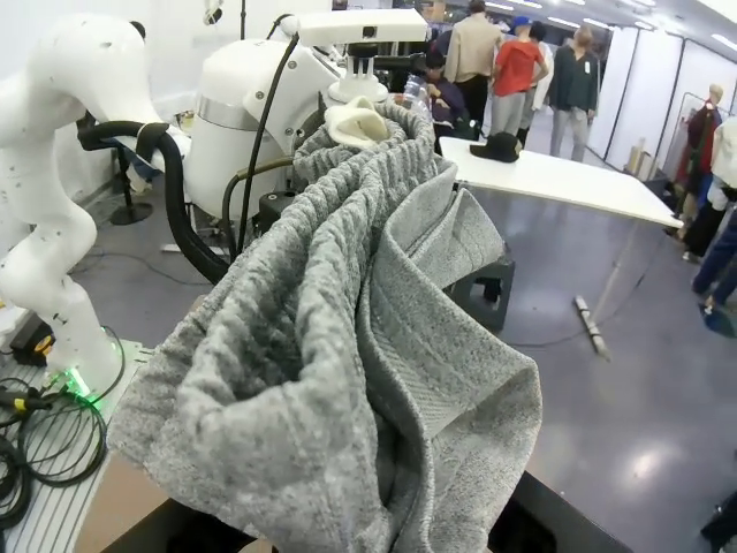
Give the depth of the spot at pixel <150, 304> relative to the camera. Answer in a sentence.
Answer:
The range from the camera to the spot at pixel <150, 304> is 210 centimetres.
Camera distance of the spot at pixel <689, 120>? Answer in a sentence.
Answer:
The camera is separated from the spot at pixel <689, 120> by 315 centimetres.
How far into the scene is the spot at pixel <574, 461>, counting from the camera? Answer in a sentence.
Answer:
The depth of the spot at pixel <574, 461> is 152 centimetres.
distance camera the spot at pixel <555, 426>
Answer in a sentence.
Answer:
The camera sees the spot at pixel <555, 426> at a depth of 167 centimetres.
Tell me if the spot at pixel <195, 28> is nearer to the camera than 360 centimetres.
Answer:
yes
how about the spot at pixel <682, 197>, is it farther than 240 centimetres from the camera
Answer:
yes
